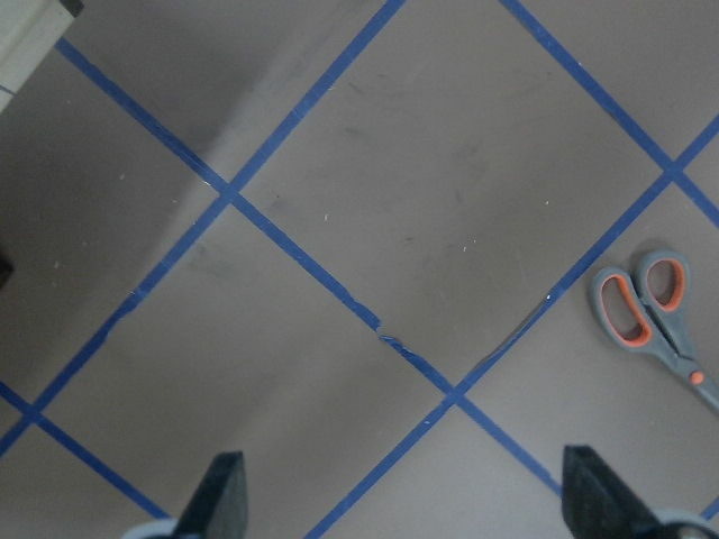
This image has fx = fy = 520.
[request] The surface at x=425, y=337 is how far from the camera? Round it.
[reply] 41 cm
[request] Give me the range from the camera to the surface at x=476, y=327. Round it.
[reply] 41 cm
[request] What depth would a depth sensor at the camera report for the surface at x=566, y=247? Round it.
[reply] 40 cm
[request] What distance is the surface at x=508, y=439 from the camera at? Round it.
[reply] 43 cm
